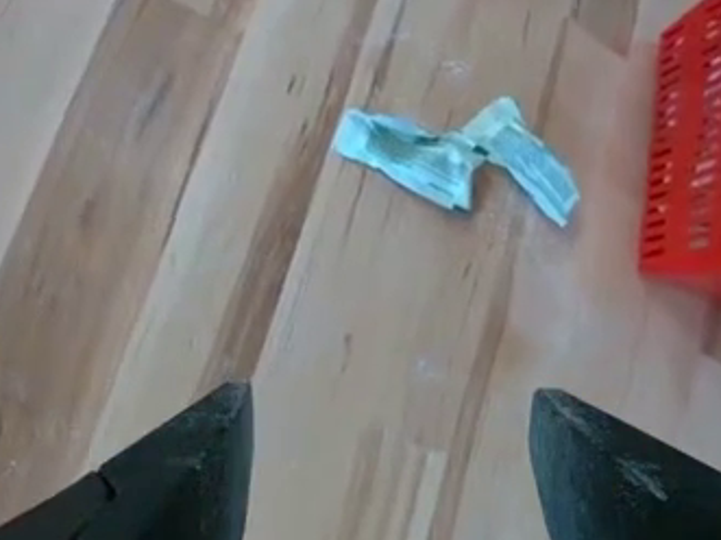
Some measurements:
Relative to the end effector, the red basket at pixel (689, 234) falls on the right.
Measured along the approach axis, the fingertips are short of the red basket by 20.0 cm.
